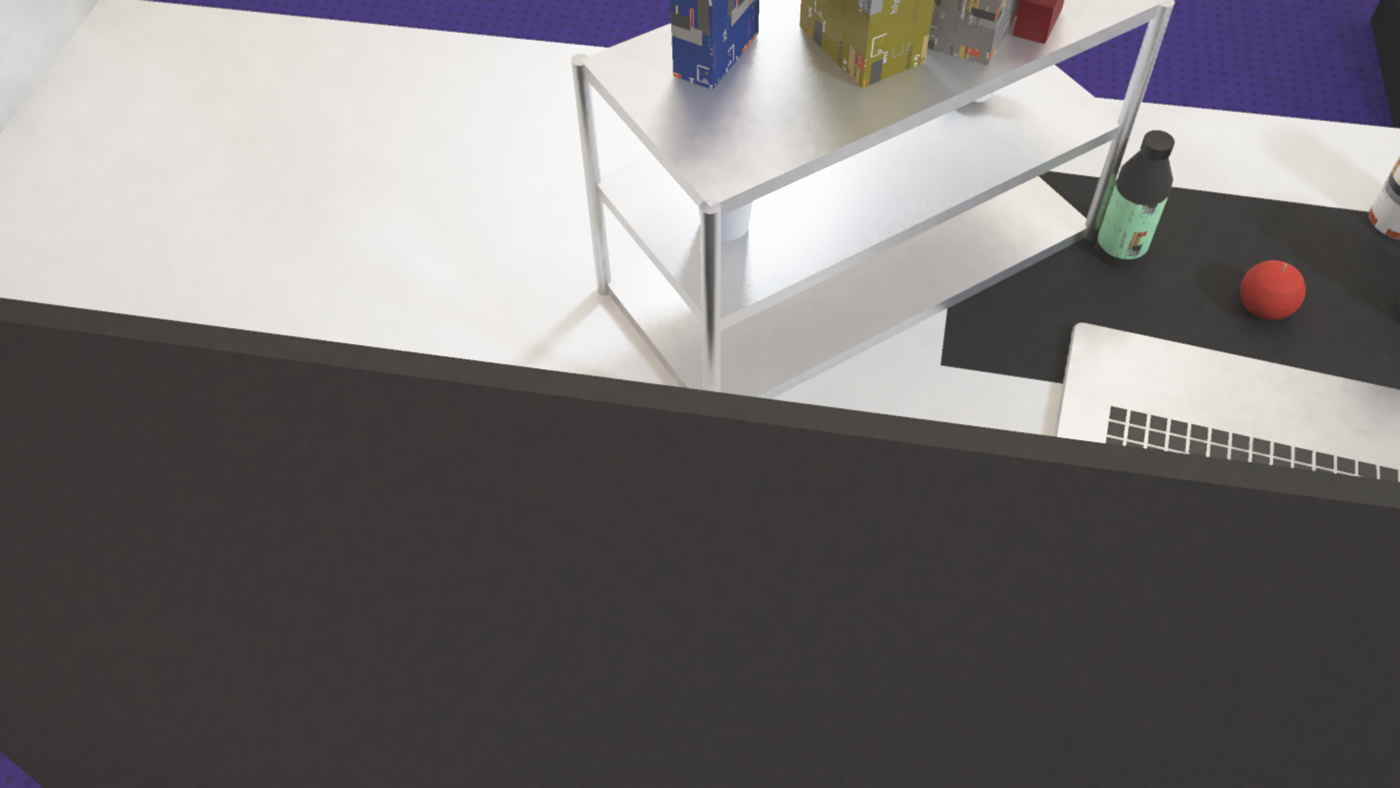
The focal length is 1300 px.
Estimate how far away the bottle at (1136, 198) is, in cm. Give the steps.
True size ≈ 5.2 cm
Endpoints: (1113, 190), (1163, 207)
Apparent size = sqrt((1163 - 1113)^2 + (207 - 190)^2) = 53 px
Distance from the camera = focal length * true size / apparent size = 1300 * 5.2 / 53 = 127.5 cm
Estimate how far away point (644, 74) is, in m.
1.115
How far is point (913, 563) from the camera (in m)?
0.933
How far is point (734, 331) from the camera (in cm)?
131.1
